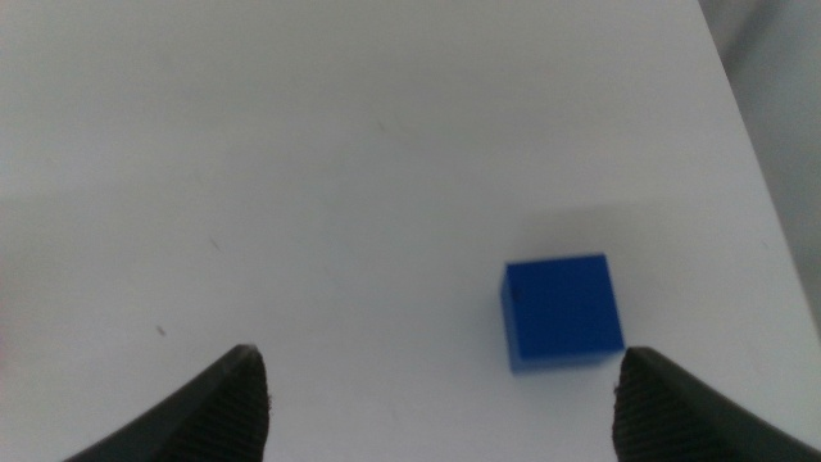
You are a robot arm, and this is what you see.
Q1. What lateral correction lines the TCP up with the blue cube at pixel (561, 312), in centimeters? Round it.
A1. right by 7 cm

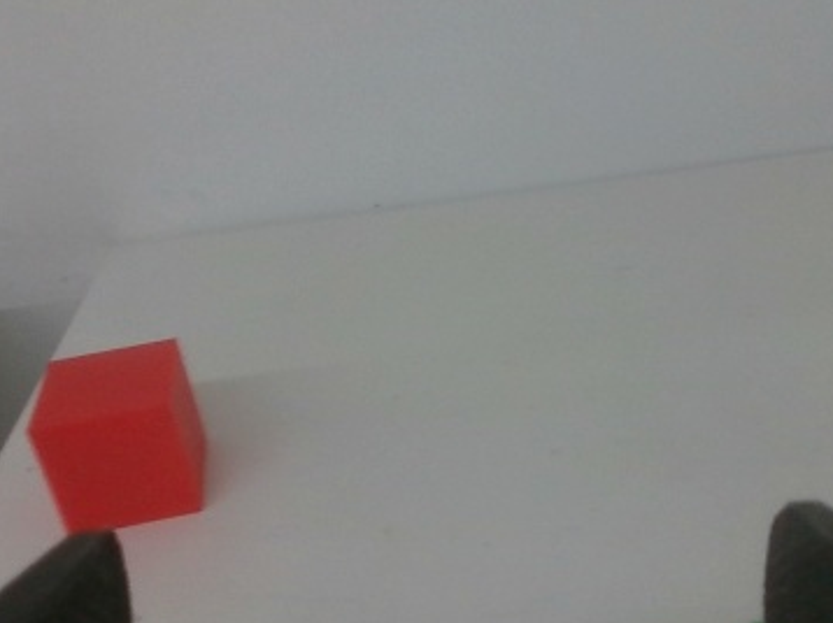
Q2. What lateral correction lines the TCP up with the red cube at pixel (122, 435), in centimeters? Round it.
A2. left by 12 cm

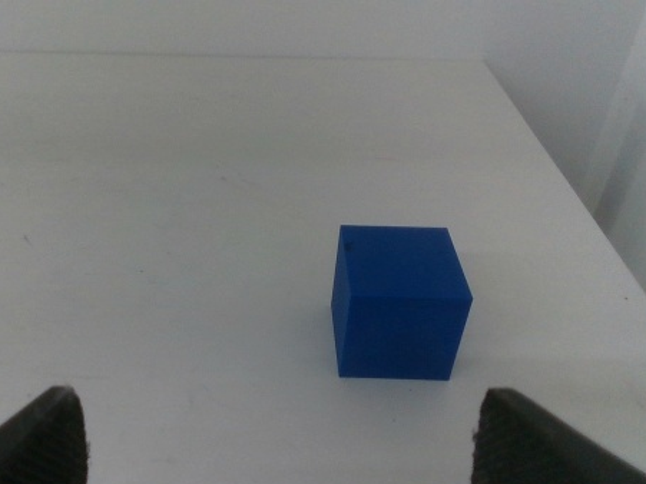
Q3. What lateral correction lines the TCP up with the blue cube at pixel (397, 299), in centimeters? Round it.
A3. right by 5 cm

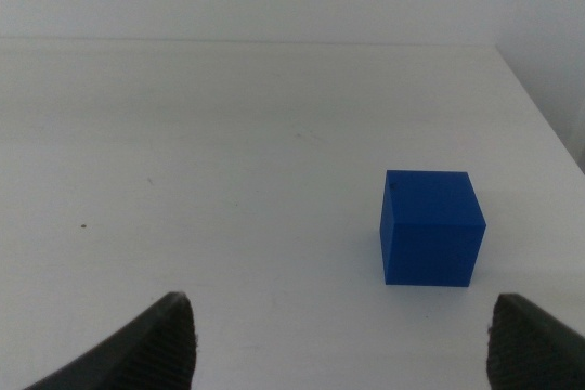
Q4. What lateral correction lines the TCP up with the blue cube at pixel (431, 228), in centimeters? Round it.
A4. right by 6 cm

